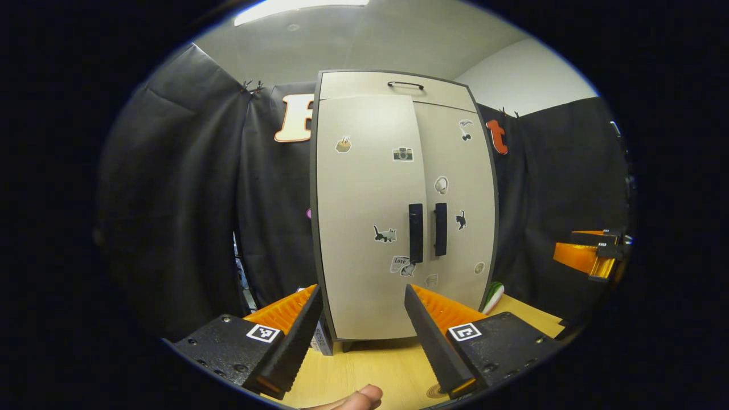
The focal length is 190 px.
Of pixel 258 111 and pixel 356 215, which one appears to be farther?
pixel 258 111

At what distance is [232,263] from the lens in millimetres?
580

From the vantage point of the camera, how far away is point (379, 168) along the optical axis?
0.40m

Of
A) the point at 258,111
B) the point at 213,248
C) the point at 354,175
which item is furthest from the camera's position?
the point at 258,111

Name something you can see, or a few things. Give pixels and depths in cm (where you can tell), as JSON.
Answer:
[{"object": "table", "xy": [369, 364]}, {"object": "cabinet", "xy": [398, 205], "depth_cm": 39.9}]

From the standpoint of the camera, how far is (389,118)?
1.300ft

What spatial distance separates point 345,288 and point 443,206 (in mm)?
318

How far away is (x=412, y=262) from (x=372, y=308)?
17.4cm

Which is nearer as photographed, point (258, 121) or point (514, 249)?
point (258, 121)

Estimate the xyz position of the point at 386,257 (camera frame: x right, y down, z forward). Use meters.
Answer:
(0.054, 0.129, 0.401)

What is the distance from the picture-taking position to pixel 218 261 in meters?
0.50

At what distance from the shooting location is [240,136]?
2.124 feet

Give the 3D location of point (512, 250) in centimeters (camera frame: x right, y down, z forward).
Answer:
(92.7, 30.2, 82.0)

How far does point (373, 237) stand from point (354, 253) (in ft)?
0.20

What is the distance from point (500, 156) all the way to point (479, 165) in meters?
0.64

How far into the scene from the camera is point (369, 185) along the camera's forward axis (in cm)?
39.7

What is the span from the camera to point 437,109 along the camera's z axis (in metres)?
0.41

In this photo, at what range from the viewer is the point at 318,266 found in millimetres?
403
